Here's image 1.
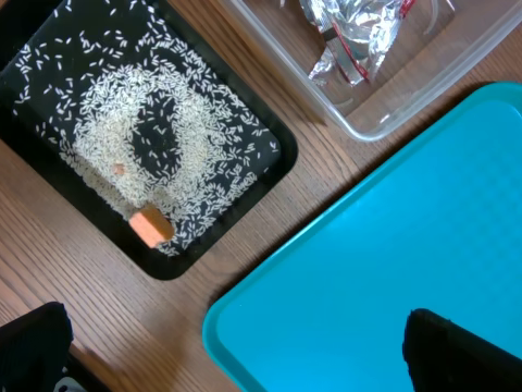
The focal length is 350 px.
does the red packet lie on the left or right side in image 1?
Right.
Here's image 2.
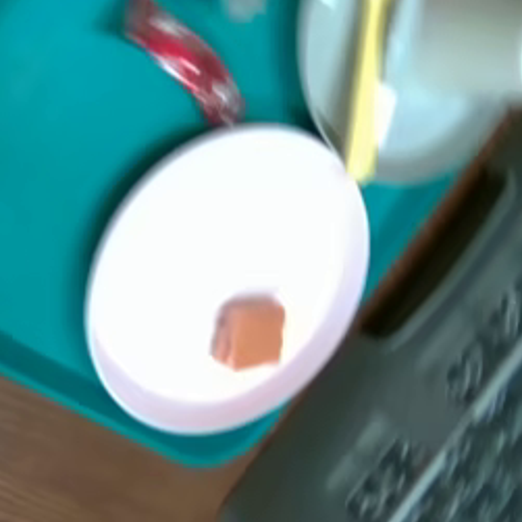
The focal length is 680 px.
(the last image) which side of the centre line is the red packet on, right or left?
Left.
